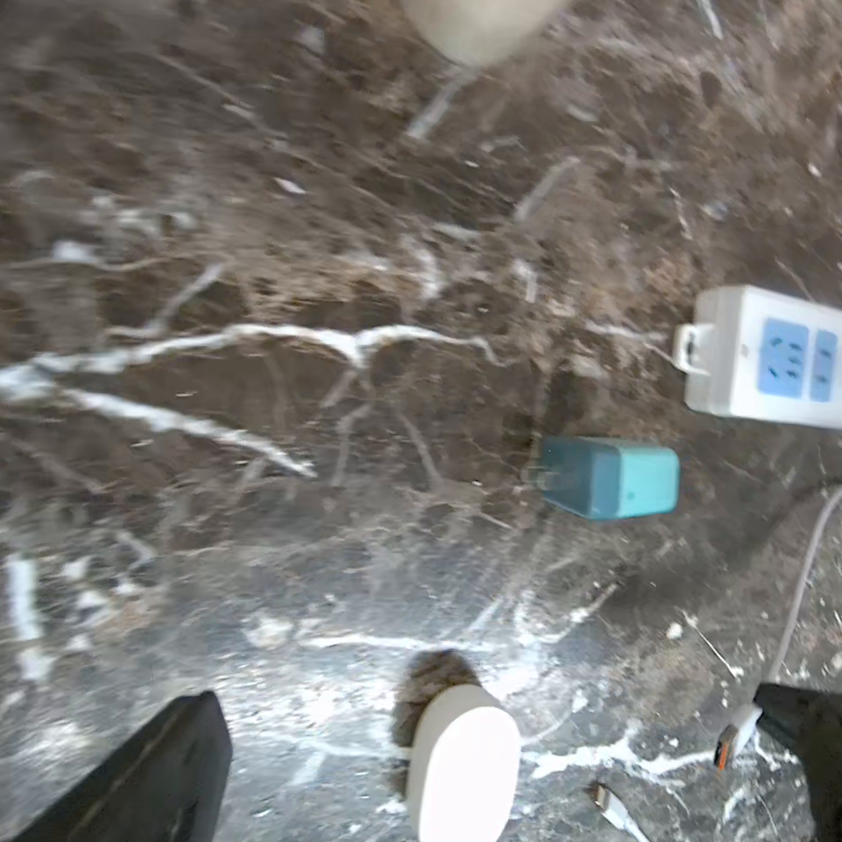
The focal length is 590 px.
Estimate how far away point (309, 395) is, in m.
0.22
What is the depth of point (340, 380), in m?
0.22
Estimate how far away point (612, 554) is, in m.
0.29
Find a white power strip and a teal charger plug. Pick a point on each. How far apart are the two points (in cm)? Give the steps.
White power strip: pixel (781, 359), depth ≈ 28.9 cm
Teal charger plug: pixel (599, 476), depth ≈ 23.2 cm
Difference across the image ≈ 10.8 cm
Depth difference = 28.9 − 23.2 = 5.7 cm
Straight-line distance = √(difference across the image² + depth difference²) = √(10.8² + 5.7²) = 12.2 cm
